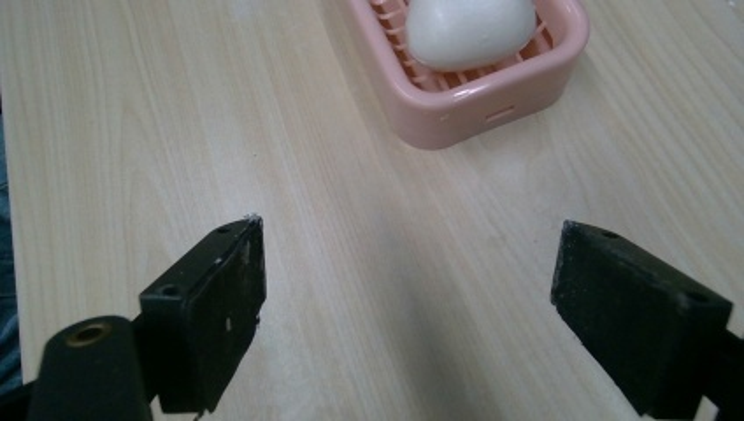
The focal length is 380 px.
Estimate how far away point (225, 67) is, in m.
0.202
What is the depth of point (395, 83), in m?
0.152
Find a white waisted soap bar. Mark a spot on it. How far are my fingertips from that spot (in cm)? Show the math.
Where the fingertips would meet: at (401, 239), depth ≈ 11.2 cm
White waisted soap bar: at (464, 32), depth ≈ 14.2 cm
Ahead = object depth − fingertip depth = 14.2 − 11.2 = 3.0 cm
Right of the fingertips ≈ 2.6 cm
Down from the fingertips ≈ -7.5 cm
Distance = √(ahead² + right² + down²) = √(3.0² + 2.6² + (-7.5)²) = 8.5 cm
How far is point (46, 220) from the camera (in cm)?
18.9
